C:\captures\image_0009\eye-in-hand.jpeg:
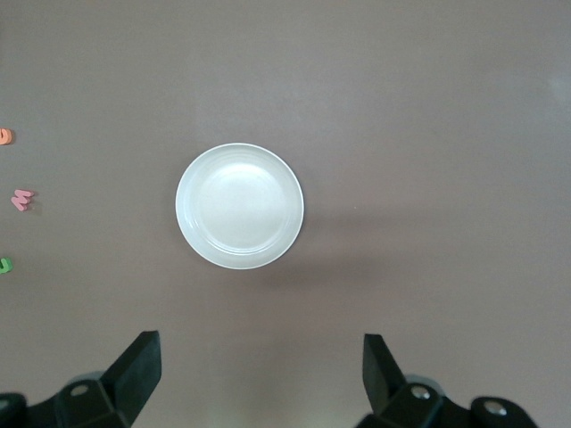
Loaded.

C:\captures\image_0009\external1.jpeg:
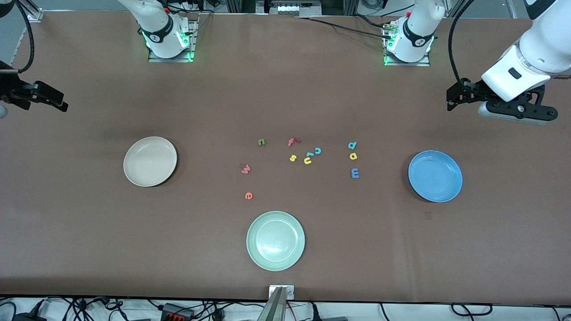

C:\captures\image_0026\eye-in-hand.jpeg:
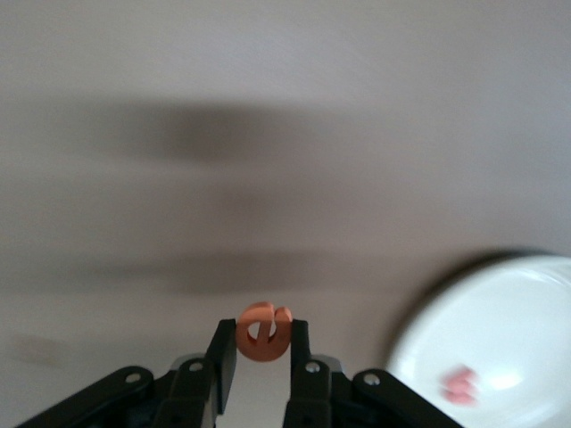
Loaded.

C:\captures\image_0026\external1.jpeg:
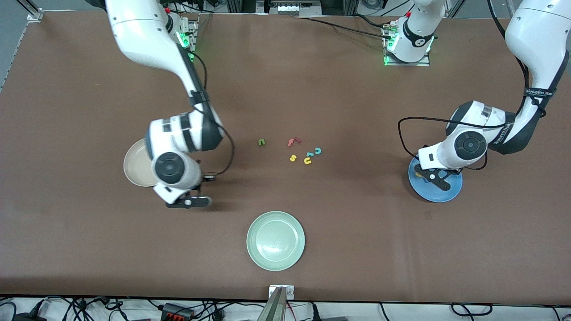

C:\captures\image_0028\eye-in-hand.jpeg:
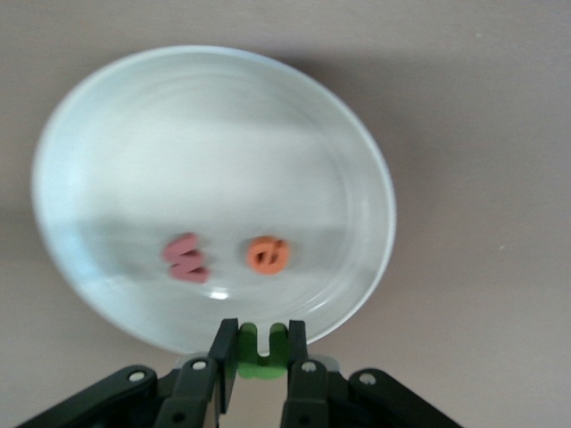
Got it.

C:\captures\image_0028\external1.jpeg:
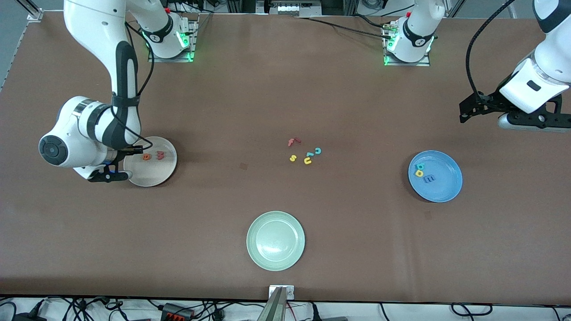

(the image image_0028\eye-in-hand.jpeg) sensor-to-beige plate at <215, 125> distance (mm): 188
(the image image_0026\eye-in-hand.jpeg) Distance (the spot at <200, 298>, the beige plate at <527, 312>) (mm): 250
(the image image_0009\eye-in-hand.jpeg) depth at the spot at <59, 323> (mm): 597
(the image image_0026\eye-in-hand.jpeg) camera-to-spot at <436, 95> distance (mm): 211
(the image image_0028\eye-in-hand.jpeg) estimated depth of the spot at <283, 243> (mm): 219
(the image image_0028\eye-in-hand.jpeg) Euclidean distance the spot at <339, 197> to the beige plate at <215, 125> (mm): 81
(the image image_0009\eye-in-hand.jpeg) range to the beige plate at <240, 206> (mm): 552
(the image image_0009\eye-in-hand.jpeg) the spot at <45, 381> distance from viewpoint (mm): 616
